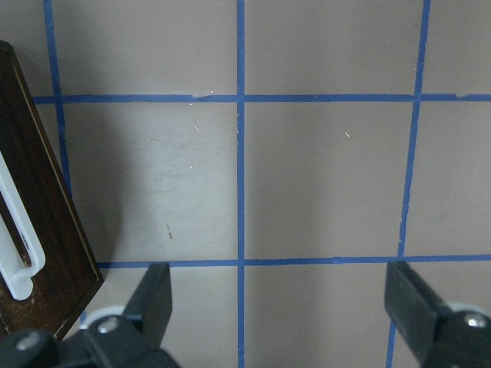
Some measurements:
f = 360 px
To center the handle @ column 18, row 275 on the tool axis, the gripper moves 24 centimetres to the left and 9 centimetres down.
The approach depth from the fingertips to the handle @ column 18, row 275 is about 16 centimetres.
